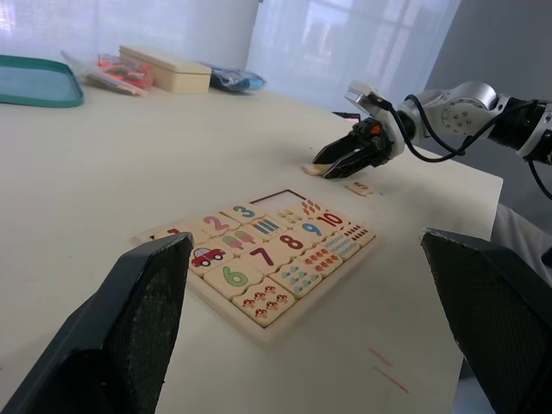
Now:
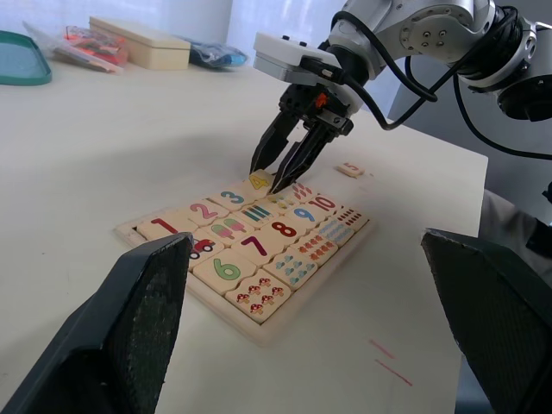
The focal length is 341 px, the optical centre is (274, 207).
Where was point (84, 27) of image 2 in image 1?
[114, 54]
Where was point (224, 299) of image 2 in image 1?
[231, 304]
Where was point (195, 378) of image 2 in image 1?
[201, 371]
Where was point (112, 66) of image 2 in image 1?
[138, 90]
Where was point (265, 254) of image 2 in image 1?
[272, 264]
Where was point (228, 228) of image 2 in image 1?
[239, 240]
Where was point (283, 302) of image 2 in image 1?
[287, 308]
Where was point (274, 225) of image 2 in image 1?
[282, 238]
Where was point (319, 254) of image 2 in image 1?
[324, 266]
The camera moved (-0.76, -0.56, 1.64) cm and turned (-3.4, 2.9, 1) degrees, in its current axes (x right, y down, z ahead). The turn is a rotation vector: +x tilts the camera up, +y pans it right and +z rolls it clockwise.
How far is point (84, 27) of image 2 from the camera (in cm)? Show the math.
In image 1: (114, 54)
Lens distortion: small
Without the rotation = (114, 54) rotated by (3.4, -2.9, -1) degrees = (84, 28)
Shift in y = 28 − 27 = 1 px, too small to triangulate
Depth by eye ≈ 73.6 cm
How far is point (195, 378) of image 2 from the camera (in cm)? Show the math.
In image 1: (201, 371)
Lens distortion: small
Without the rotation = (201, 371) rotated by (3.4, -2.9, -1) degrees = (188, 350)
Shift in y = 350 − 378 = -28 px
Pixels from centre = 350 − 207 = 143 px
Depth = (focal length × move down − pixels from centre × move ahead) / shift = (341 × (-0.56) − 143 × 1.64) / (-28) = (-190.96 − 234.52) / (-28) = -425.48 / (-28) = 15.2 cm
